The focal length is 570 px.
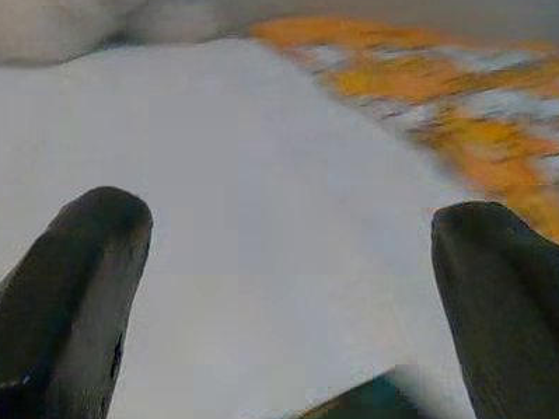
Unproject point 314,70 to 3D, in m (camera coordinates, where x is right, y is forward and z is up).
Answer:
(0.059, 0.947, 0.231)

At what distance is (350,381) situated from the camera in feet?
1.169

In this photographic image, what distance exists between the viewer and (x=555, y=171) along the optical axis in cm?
66.1

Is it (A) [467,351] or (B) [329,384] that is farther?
(B) [329,384]

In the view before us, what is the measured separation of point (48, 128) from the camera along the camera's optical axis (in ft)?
2.084

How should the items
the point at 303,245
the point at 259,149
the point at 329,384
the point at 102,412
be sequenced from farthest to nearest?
the point at 259,149
the point at 303,245
the point at 329,384
the point at 102,412

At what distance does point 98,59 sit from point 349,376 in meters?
0.712

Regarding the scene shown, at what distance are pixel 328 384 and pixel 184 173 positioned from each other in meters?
0.292

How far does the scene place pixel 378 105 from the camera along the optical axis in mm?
828

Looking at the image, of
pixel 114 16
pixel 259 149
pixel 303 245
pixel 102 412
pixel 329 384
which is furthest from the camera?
pixel 114 16

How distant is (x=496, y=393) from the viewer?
0.281ft

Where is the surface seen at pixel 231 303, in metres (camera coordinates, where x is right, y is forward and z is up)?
(-0.034, 0.409, -0.066)

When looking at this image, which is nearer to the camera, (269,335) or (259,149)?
(269,335)

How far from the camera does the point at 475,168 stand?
25.42 inches

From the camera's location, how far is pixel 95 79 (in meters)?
0.812

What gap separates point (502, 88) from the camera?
964 mm

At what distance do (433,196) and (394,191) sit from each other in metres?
0.039

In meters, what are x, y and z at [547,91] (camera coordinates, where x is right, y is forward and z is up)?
(0.451, 0.977, 0.199)

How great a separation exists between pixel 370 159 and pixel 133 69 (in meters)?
0.420

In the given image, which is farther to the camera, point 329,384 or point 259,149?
point 259,149

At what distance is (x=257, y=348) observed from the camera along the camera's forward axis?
14.66 inches

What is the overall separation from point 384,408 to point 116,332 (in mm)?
275

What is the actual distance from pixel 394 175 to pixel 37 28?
579mm
